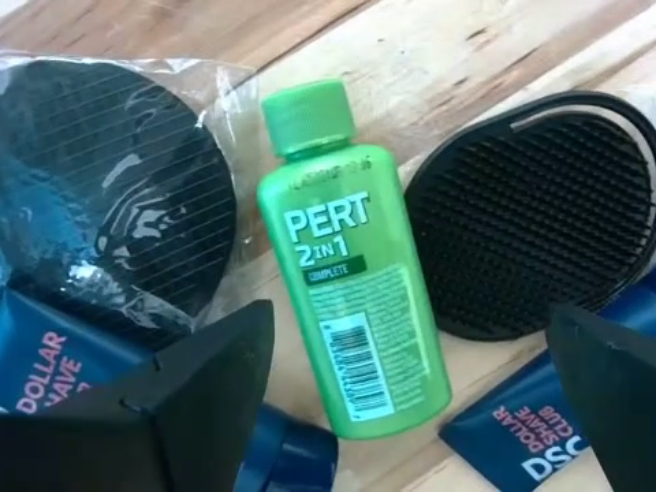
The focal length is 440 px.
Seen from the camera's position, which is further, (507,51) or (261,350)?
(507,51)

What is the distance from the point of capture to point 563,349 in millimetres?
93

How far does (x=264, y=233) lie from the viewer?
13.5cm

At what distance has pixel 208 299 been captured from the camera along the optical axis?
130 mm

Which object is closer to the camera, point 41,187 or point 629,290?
point 41,187

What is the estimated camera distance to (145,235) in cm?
12.4

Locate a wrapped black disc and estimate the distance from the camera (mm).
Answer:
(79, 192), 120 mm

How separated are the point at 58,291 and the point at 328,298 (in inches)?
2.79

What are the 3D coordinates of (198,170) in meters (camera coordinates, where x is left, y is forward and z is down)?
(0.035, 0.124, -0.021)

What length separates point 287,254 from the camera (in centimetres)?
11.7

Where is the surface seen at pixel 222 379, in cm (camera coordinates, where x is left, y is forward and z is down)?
(1.9, 8.1, 2.4)

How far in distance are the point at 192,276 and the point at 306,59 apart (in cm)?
7.0

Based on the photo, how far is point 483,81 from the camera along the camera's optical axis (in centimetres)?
13.4

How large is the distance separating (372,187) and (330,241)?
0.017 m

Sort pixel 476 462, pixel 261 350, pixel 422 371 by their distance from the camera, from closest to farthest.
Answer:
pixel 261 350, pixel 422 371, pixel 476 462

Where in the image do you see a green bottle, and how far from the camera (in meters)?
(345,274), 0.114 meters

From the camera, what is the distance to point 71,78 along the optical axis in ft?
0.382

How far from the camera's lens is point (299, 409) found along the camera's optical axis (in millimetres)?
147

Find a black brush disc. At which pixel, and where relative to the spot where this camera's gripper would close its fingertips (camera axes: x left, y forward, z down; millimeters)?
(545, 217), offset (-51, 31, -29)

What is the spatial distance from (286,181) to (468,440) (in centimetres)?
11.0
